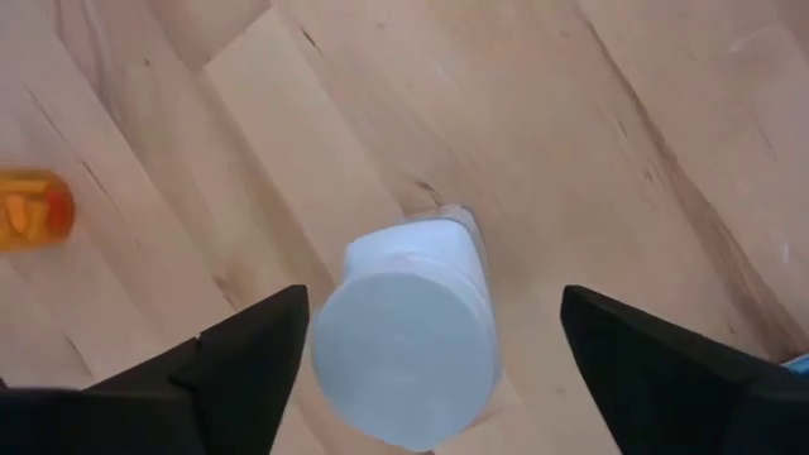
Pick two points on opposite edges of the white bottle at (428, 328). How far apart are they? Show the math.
Actual size: about 4.0 cm
Edge pixels: (312, 349), (495, 317)
Size in pixels = sqrt((495 - 312)^2 + (349 - 317)^2) = 186 px
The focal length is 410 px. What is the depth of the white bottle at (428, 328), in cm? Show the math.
Depth = focal length * actual size / size in pixels = 410 * 4.0 / 186 = 8.8 cm
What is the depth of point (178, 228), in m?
0.187
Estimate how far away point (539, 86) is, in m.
0.150
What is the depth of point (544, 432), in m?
0.167
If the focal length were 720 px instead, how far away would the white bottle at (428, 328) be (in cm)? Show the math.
Depth = focal length * actual size / size in pixels = 720 * 4.0 / 186 = 15.5 cm
